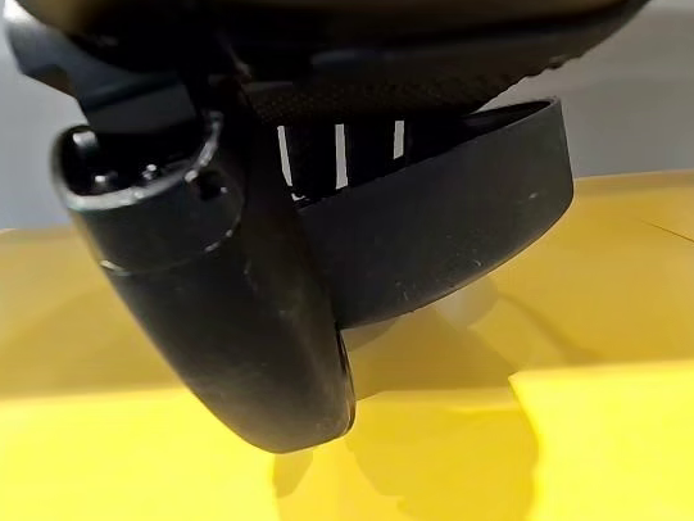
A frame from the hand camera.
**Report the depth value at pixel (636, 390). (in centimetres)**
12.1 cm

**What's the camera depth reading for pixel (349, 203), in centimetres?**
7.4 cm

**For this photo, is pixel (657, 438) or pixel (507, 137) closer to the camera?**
pixel (507, 137)

